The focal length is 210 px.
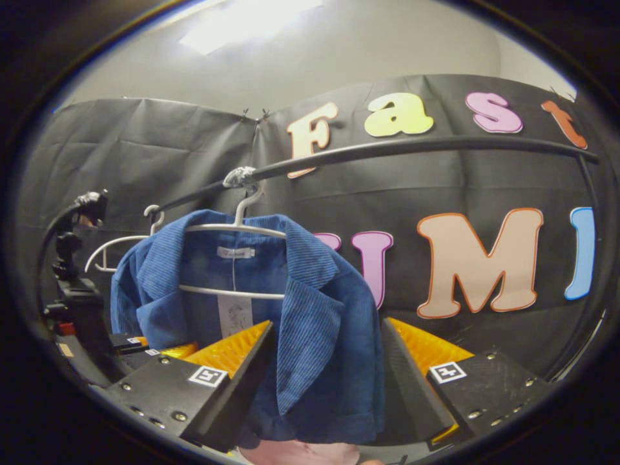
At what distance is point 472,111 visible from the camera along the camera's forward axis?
1.338 ft

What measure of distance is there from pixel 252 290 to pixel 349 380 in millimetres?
207

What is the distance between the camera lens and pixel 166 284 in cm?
18.7

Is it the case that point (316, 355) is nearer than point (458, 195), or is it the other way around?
point (316, 355)

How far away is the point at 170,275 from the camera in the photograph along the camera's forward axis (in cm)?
19.2

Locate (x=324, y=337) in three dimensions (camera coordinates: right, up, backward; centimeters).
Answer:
(1.4, -13.6, -20.7)

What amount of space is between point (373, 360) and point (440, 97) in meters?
0.891

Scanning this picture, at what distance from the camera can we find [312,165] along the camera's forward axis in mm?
228

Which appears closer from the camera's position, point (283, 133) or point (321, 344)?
point (321, 344)

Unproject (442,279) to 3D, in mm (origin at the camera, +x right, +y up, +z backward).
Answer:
(333, -136, -431)

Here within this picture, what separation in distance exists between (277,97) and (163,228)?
1165 mm

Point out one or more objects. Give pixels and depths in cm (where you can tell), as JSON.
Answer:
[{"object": "jacket", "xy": [325, 336], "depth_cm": 20.8}, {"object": "empty white hanger", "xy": [112, 248]}, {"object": "rail", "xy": [429, 144], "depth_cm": 16.2}]

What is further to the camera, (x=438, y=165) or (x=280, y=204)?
(x=280, y=204)

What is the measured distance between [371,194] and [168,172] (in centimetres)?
75.8

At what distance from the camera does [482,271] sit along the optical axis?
0.372m

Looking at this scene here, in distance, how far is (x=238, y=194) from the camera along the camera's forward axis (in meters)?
0.855

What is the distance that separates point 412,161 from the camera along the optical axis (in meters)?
0.518

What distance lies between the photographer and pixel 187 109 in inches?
28.13
